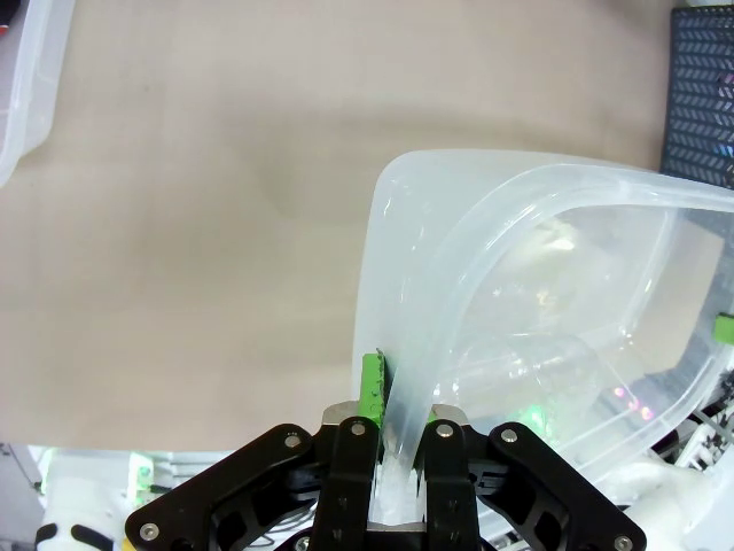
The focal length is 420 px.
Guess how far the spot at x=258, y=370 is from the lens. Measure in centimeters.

36.6 centimeters

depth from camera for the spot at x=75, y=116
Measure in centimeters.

23.6 centimeters

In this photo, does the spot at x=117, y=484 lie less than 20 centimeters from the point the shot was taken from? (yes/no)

no

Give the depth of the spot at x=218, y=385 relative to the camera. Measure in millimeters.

359 millimeters

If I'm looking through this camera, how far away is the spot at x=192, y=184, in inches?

11.3 inches

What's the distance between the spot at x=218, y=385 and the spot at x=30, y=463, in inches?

15.3 inches

